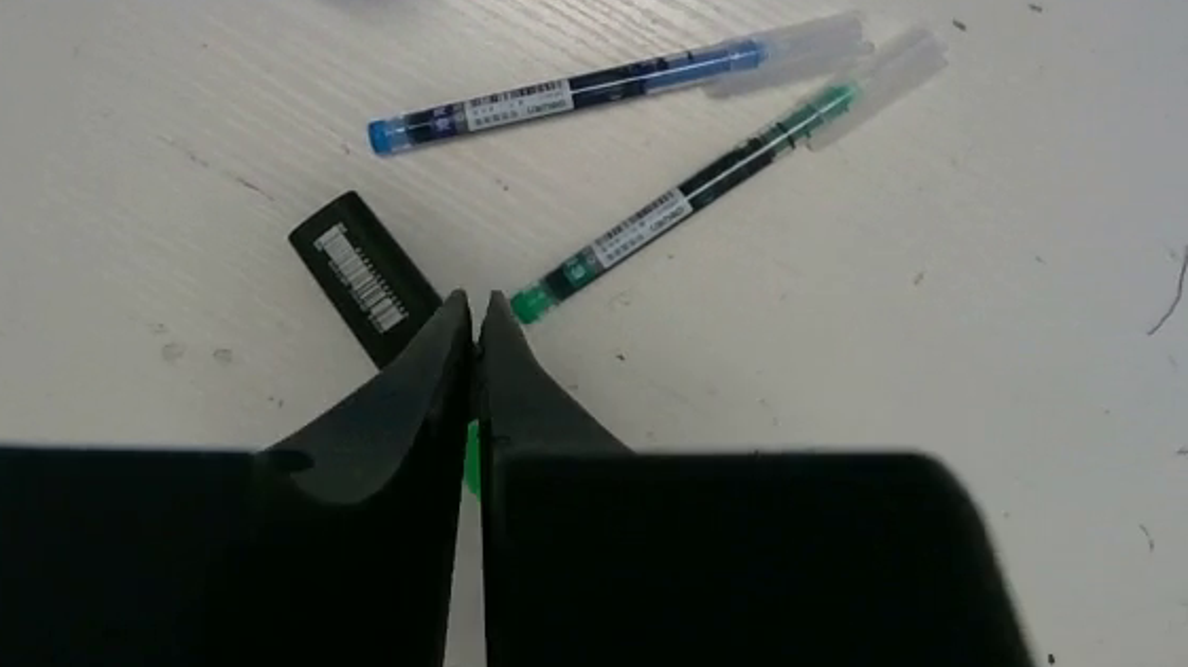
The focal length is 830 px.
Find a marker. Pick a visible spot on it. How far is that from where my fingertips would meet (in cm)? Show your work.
Where the fingertips would meet: pixel (475, 310), depth: about 14.9 cm
Marker: pixel (814, 47), depth: about 23.5 cm
Forward = object depth - fingertip depth = 23.5 - 14.9 = 8.6 cm
Right of the fingertips: about 9.2 cm
Down from the fingertips: about -6.5 cm
Distance = sqrt(forward^2 + right^2 + down^2) = sqrt(8.6^2 + 9.2^2 + (-6.5)^2) = 14.2 cm
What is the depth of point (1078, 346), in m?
0.246
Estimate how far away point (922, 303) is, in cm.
24.5
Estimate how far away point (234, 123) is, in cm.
23.9
